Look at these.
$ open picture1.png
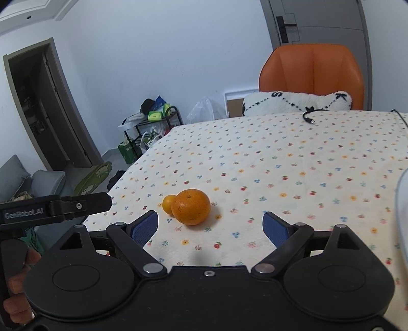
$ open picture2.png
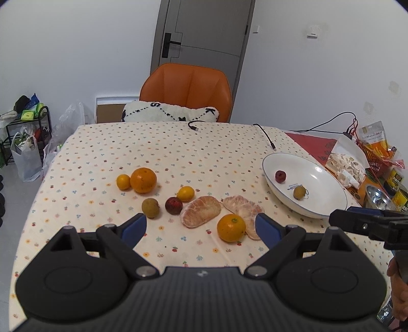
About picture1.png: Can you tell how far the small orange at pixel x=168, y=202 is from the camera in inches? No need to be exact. 9
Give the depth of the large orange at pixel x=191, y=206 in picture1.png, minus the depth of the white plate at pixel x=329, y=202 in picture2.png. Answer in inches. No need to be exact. -6
